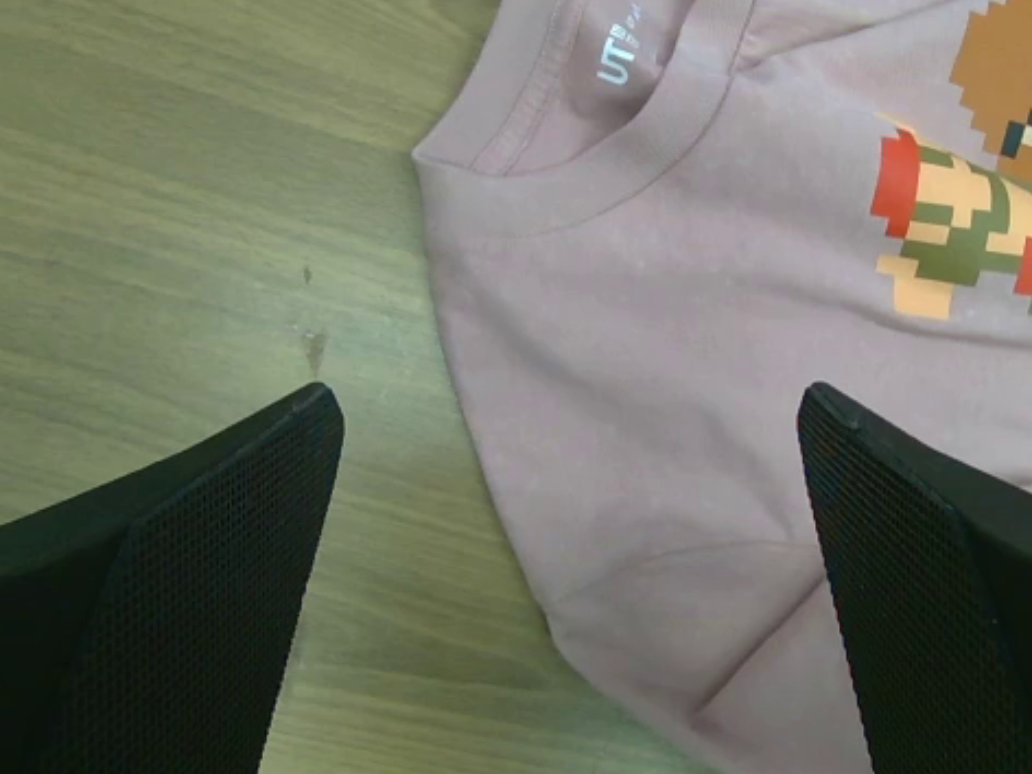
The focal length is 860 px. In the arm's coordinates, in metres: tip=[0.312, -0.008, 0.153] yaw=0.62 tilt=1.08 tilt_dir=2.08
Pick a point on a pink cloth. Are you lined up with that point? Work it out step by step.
Pink cloth: at (796, 123)
Where the gripper would land if it went straight down: (497, 434)
Error right in the image ~ 0.097 m
Error up in the image ~ 0.103 m
Image right, in the arm's axes = (cos(yaw), sin(yaw)) = (cos(0.62), sin(0.62)) = (0.814, 0.581)
Image up, in the arm's axes = (-sin(yaw), cos(yaw)) = (-0.581, 0.814)
Move = error right * image right + error up * image up = 0.097 * (0.814, 0.581) + 0.103 * (-0.581, 0.814) = (0.019, 0.140) m
New position = tip + move = (0.312, -0.008) + (0.019, 0.140) = (0.331, 0.132) m
Length of the move = sqrt(0.019**2 + 0.140**2) = 0.141 m
Lined up (within 0.02 m)? 0.141 >= 0.02, so no
